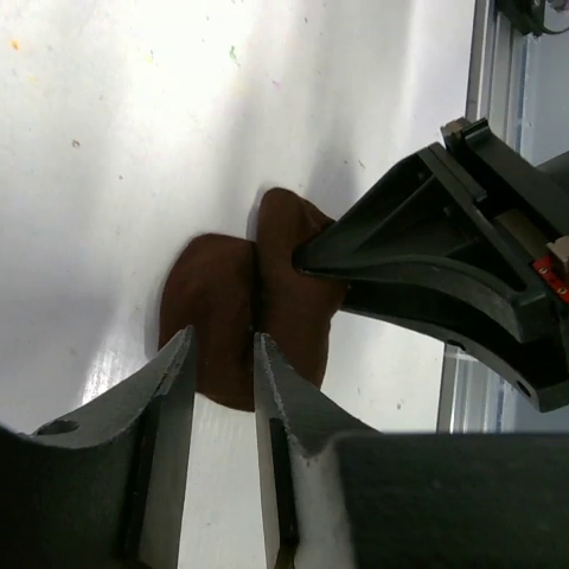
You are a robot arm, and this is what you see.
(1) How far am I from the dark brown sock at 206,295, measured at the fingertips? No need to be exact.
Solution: 7 centimeters
